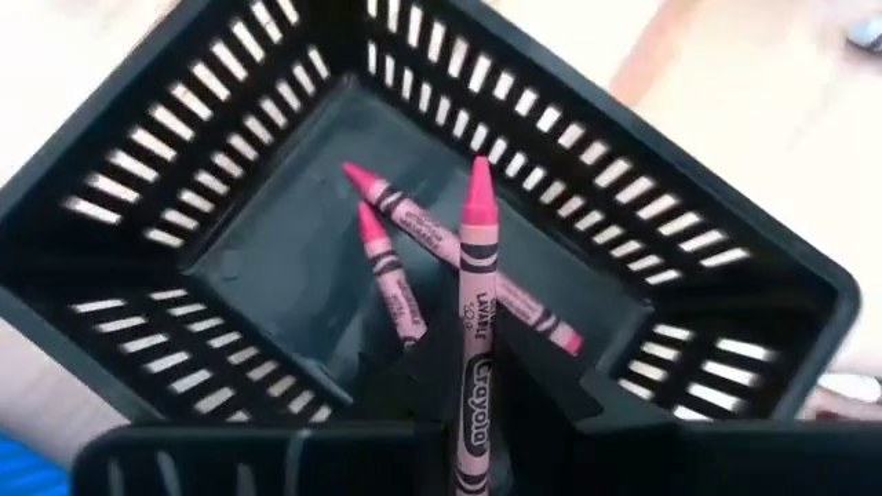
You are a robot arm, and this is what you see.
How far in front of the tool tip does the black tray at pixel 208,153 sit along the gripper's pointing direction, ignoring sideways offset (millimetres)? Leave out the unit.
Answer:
28
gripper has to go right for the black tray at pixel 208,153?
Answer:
No.
